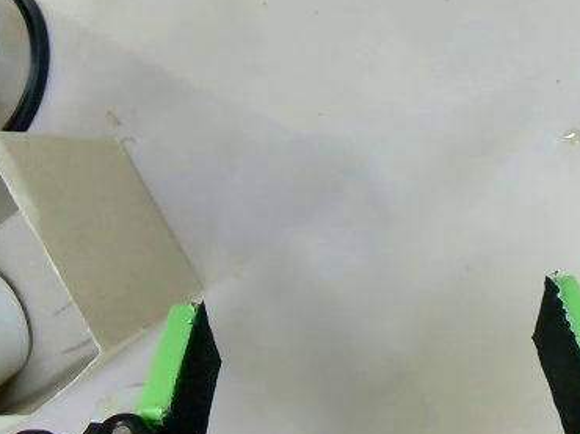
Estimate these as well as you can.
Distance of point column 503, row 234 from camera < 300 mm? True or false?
True

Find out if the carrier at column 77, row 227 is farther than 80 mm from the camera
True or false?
True

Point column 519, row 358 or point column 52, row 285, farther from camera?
Point column 52, row 285

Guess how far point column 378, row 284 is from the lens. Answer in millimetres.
Approx. 237 mm

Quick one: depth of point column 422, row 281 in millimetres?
Approx. 232 mm

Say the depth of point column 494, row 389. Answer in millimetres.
Approx. 227 mm

